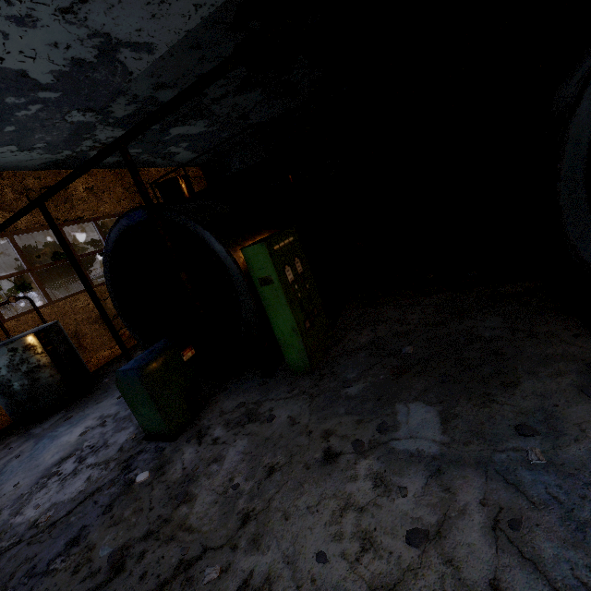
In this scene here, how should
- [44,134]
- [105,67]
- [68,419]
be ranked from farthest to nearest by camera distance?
1. [44,134]
2. [68,419]
3. [105,67]

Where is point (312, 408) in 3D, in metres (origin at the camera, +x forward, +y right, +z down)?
(4.36, 0.25, 1.67)

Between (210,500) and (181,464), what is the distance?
968 mm

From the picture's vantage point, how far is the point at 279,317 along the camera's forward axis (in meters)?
5.02

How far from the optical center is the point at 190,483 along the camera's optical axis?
3.81 metres

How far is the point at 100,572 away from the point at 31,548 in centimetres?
147

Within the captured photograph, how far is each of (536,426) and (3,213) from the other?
13.4 m

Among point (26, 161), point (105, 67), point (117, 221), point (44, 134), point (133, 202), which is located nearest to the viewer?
point (117, 221)

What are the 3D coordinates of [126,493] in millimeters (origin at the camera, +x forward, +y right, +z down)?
(4055, -2325, 2718)

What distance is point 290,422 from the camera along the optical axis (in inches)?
167

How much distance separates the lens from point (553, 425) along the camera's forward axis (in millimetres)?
2869

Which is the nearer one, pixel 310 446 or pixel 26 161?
pixel 310 446

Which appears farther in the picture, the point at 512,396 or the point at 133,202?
the point at 133,202

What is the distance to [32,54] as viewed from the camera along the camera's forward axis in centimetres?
540

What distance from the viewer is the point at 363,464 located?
3188 millimetres

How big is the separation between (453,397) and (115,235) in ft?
20.5

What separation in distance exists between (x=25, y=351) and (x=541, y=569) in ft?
33.0

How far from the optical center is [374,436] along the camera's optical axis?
3.49 metres

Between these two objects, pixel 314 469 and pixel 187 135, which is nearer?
pixel 314 469

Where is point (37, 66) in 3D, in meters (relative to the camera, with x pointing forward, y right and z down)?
(5.69, -4.97, -4.42)

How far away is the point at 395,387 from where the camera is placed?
13.6 ft

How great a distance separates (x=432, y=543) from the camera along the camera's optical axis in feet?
7.63

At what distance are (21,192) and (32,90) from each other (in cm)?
478
